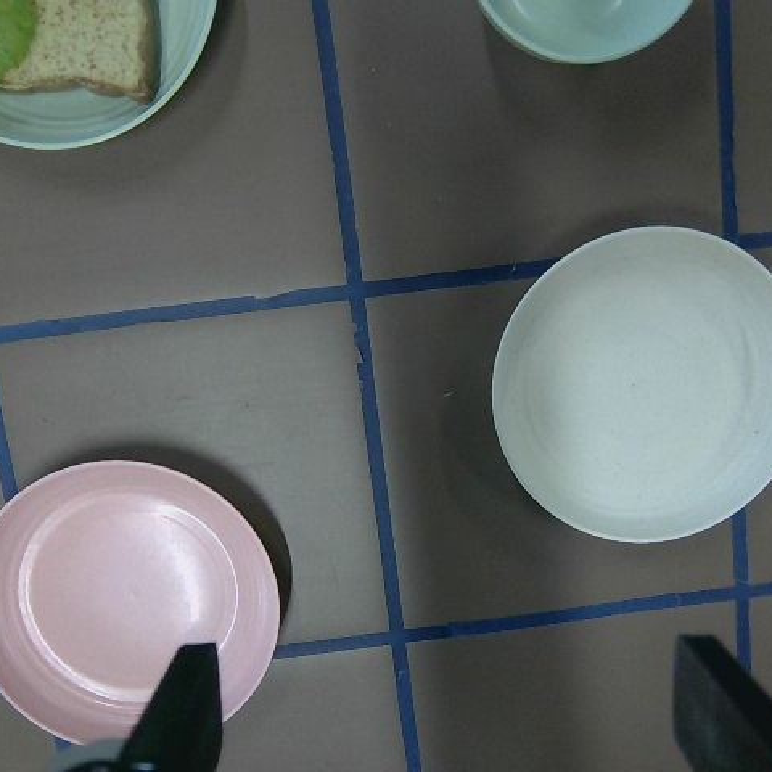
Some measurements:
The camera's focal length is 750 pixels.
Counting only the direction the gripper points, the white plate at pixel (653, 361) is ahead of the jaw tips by 13.1 in.
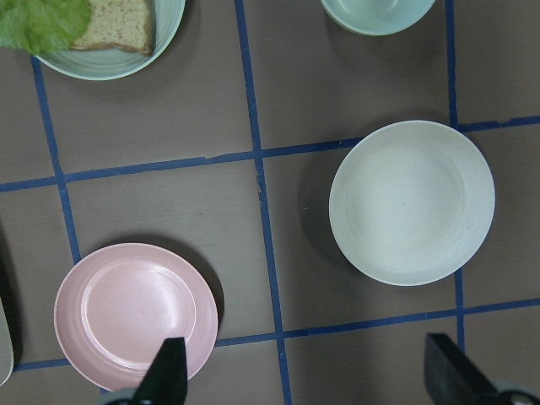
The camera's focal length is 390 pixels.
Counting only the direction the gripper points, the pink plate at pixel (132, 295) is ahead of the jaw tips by 13.1 in.
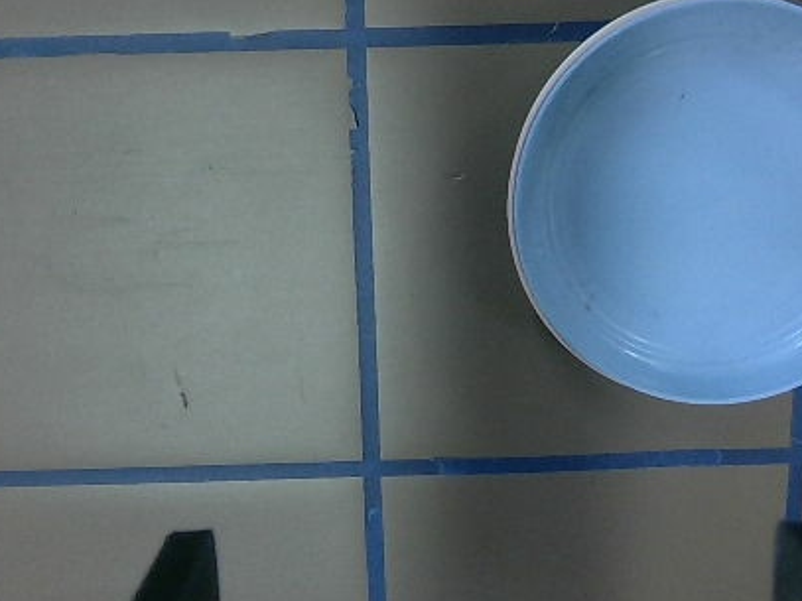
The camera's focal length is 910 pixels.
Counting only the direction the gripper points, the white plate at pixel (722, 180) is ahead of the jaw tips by 12.9 in.
